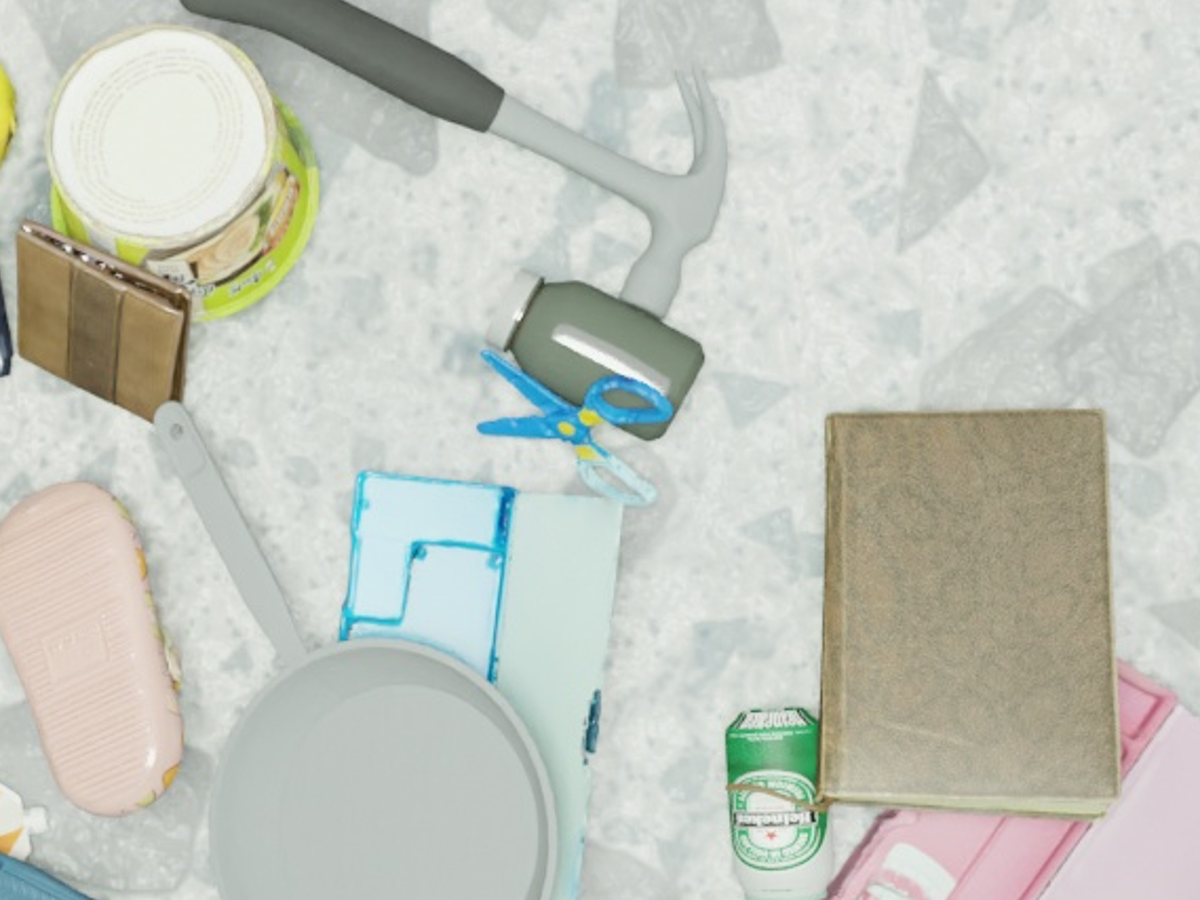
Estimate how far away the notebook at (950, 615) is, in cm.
99.8
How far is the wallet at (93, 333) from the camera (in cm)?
102.9
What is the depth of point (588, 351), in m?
0.995
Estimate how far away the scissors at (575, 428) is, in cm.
102.6
